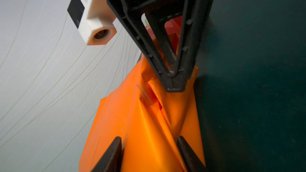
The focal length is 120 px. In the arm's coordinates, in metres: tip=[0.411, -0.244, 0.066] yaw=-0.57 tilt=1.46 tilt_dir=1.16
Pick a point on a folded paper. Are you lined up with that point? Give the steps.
Folded paper: pixel (146, 122)
Where the gripper would land if it went straight down: (195, 161)
Error right in the image ≈ 0.027 m (as if seen from straight overhead; perspective puts the point's pixel left of the landing spot)
Error up in the image ≈ -0.003 m
Image right, in the arm's axes = (cos(yaw), sin(yaw)) = (cos(-0.57), sin(-0.57)) = (0.842, -0.540)
Image up, in the arm's axes = (-sin(yaw), cos(yaw)) = (0.540, 0.842)
Move = error right × image right + error up × image up = 0.027 × (0.842, -0.540) + (-0.003) × (0.540, 0.842) = (0.021, -0.017) m
Goal = tip + move = (0.411, -0.244) + (0.021, -0.017) = (0.432, -0.261) m
Length of the move = √(0.021² + (-0.017)²) = 0.027 m
Lined up (within 0.02 m)? 0.027 ≥ 0.02, so no
